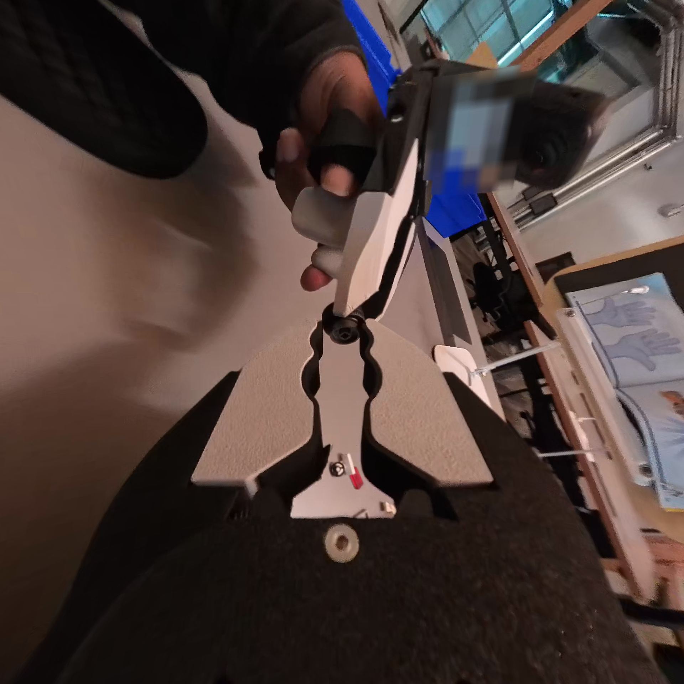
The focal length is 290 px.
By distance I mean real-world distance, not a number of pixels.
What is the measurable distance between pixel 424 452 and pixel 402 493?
1.2 cm

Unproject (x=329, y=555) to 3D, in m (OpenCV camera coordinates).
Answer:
(-0.002, 0.036, 0.048)

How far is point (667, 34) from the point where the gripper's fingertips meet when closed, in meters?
5.201

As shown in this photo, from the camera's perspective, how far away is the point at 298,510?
0.640 ft

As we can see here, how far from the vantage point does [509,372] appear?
2.132 m

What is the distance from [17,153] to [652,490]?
1.923 ft

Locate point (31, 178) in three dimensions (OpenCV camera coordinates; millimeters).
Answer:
(-170, -90, 157)

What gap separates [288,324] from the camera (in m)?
0.251

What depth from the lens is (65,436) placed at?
0.426 ft

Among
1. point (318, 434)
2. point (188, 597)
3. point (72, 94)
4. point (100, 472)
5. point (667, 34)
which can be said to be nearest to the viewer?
point (188, 597)

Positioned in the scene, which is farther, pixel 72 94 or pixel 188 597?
pixel 72 94

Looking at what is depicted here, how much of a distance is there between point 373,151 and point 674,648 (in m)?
1.926

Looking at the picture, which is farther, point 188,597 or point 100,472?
point 100,472

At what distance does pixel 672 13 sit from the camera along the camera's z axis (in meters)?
2.691

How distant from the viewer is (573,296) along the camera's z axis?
0.390 m

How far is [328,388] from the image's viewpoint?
10.11 inches

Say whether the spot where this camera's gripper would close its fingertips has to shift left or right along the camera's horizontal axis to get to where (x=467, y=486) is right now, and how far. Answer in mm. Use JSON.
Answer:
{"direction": "right", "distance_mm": 27}

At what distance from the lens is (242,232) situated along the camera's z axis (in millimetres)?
253

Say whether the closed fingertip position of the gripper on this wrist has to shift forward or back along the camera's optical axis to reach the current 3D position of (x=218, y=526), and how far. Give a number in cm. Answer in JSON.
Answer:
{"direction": "back", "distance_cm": 8.9}

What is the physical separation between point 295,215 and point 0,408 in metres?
0.153

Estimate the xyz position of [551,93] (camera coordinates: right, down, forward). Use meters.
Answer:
(0.107, -0.127, 0.147)

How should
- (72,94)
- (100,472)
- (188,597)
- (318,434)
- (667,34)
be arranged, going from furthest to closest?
(667,34), (72,94), (100,472), (318,434), (188,597)

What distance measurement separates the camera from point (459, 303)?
2.090 feet

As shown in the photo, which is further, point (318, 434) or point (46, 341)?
point (46, 341)

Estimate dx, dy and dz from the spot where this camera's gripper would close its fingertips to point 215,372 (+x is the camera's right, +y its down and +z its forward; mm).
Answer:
(-84, 29, 46)

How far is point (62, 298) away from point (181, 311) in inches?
2.22

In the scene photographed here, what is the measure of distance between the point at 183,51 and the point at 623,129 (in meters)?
6.039
